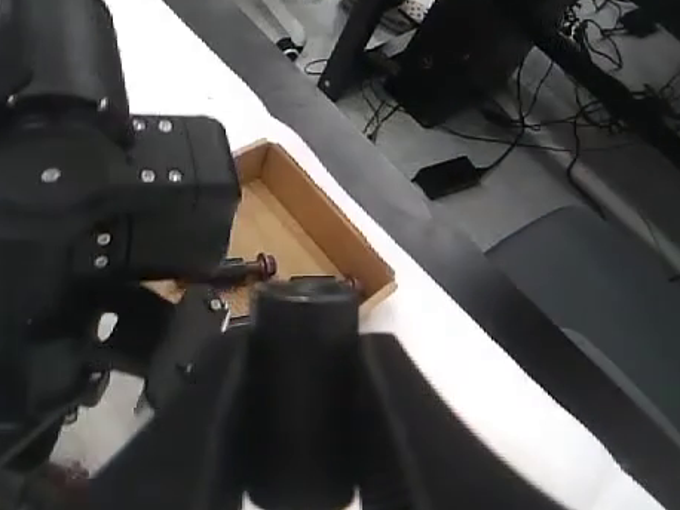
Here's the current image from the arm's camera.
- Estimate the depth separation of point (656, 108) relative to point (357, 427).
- by 196.3 centimeters
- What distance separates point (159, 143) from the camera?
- Looks like 28.0 centimeters.
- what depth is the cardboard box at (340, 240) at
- Estimated at 55.3 centimeters.
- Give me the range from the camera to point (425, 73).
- Somewhere near 173.3 centimeters.
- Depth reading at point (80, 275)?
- Looks like 29.0 centimeters.
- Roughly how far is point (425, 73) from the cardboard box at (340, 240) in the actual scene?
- Approximately 127.2 centimeters.
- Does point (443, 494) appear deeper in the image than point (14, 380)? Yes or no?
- No
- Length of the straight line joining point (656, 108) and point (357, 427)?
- approx 219.8 centimeters
